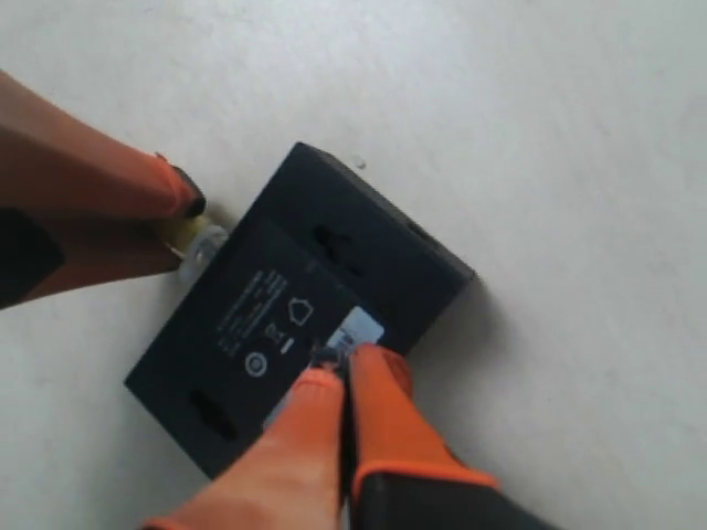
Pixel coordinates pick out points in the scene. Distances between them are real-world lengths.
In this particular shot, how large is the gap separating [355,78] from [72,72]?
0.353 ft

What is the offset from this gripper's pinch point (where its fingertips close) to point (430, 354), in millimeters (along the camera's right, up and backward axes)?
(20, 3, -18)

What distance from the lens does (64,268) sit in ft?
0.382

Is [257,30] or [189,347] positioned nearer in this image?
[189,347]

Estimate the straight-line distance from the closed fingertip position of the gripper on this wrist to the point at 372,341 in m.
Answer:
0.011

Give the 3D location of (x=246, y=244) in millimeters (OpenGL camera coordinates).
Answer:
(-25, -1, -132)

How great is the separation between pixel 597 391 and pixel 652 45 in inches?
3.05

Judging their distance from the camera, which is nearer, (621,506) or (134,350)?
(621,506)

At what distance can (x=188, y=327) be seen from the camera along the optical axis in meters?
0.137

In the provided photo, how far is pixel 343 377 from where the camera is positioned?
0.101m

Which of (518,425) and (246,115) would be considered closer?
(518,425)

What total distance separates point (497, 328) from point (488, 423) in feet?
0.075

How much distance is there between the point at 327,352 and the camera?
113 millimetres

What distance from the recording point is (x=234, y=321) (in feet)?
0.434

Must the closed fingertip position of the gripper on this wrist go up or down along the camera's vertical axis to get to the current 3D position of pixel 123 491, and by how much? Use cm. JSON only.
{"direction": "down", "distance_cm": 4.9}

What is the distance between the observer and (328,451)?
77mm

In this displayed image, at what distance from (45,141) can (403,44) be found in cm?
8.8

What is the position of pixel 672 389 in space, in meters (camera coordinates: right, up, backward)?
(0.068, -0.032, -0.117)

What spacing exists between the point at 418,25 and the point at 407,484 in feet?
0.372

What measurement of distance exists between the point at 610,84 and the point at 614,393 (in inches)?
2.72

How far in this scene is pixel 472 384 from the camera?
0.438ft

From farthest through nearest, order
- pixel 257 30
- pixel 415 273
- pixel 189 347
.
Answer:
pixel 257 30, pixel 189 347, pixel 415 273

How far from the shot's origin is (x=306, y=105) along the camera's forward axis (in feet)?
0.505

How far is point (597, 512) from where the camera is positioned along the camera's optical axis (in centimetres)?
12.2

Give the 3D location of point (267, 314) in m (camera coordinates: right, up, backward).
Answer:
(-0.020, -0.017, -0.129)

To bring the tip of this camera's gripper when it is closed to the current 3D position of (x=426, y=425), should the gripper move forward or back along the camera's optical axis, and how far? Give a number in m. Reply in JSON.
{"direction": "back", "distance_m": 0.034}

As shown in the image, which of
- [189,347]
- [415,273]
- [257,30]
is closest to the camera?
[415,273]
